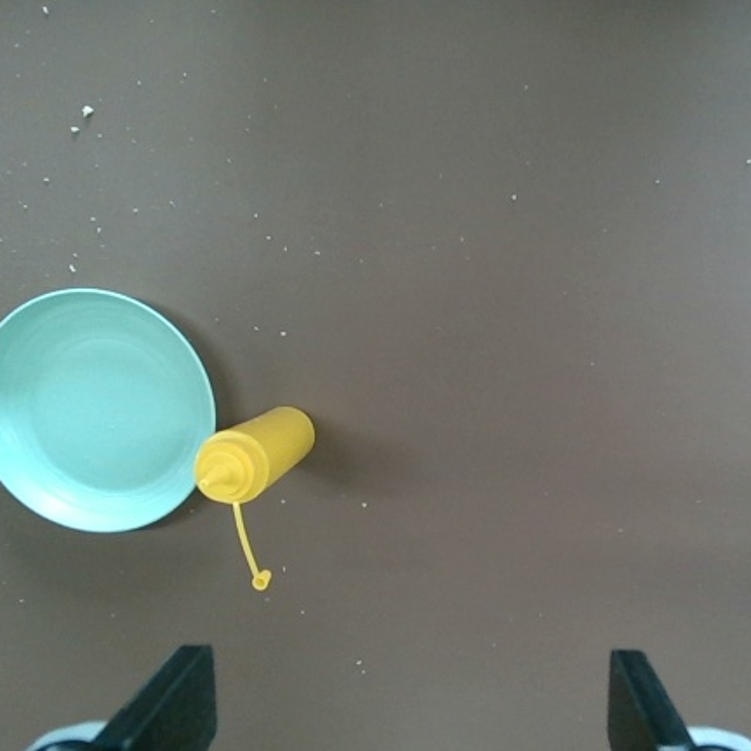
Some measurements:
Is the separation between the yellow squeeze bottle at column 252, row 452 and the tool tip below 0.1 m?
nope
